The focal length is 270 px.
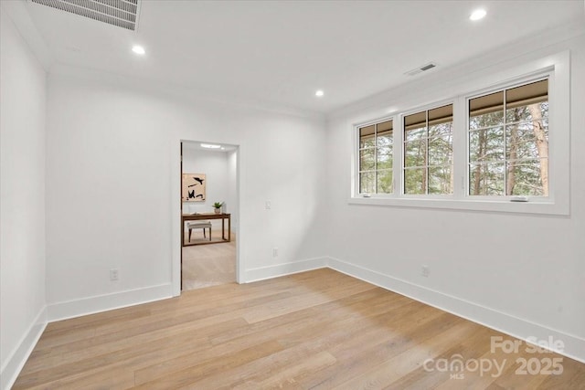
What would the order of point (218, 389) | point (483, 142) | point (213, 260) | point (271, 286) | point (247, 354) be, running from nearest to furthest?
point (218, 389)
point (247, 354)
point (483, 142)
point (271, 286)
point (213, 260)

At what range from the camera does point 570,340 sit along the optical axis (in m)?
2.16

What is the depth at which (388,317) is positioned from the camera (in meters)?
2.83

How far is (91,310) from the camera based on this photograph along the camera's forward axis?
9.63ft

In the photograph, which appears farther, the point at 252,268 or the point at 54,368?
the point at 252,268

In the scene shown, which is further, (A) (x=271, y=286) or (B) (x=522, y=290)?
(A) (x=271, y=286)

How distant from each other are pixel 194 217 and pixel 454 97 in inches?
219

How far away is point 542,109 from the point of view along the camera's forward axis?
7.97ft

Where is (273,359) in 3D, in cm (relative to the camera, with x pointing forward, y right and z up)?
(213, -15, -128)

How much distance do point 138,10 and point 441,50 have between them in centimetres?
255

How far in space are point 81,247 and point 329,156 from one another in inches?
141

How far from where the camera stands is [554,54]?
2258 mm

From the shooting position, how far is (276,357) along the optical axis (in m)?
2.16

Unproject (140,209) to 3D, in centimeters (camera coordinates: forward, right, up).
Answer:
(321, -178, -17)

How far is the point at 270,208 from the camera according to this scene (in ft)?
13.6

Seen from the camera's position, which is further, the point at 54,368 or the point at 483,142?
the point at 483,142

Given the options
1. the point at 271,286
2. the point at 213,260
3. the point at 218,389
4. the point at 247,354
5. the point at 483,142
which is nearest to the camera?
the point at 218,389

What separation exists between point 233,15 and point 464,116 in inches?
98.2

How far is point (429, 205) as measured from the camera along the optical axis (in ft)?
10.4

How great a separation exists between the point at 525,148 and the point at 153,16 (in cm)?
336

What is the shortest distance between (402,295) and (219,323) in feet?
7.21

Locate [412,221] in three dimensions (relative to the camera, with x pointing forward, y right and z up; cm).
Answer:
(335, 147, -32)

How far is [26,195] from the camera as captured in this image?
2.25 metres
